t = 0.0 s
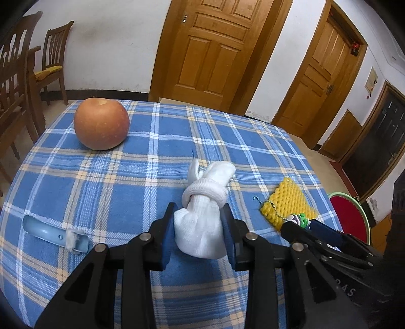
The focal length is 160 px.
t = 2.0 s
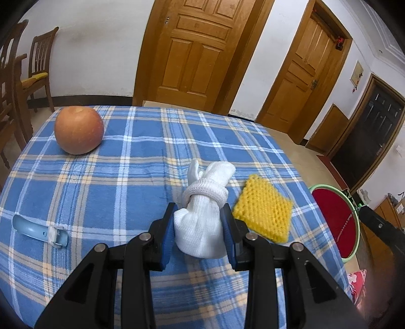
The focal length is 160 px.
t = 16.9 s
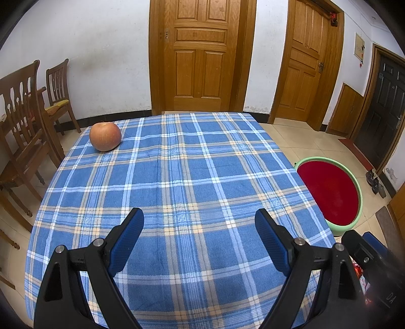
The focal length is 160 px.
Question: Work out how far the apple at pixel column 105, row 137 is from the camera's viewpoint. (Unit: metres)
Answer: Roughly 0.280 m.

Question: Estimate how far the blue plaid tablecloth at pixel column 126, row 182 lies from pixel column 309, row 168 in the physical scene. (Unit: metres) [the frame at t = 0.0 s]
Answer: Roughly 0.353 m.

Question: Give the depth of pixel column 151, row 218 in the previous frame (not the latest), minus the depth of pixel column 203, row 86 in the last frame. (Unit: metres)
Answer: -1.437 m.

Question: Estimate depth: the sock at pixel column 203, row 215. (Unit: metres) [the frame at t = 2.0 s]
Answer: Roughly 0.100 m.

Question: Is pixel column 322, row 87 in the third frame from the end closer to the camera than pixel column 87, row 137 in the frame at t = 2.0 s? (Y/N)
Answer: N.

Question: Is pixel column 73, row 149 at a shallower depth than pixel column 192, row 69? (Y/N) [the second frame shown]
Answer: Y.

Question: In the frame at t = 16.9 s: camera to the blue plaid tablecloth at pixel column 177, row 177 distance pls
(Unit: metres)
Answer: Roughly 0.265 m.

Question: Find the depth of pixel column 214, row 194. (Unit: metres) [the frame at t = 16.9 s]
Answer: Roughly 0.242 m.

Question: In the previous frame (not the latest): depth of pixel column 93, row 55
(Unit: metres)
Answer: Roughly 0.844 m.

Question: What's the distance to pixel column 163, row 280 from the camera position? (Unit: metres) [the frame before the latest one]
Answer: Roughly 0.108 m.

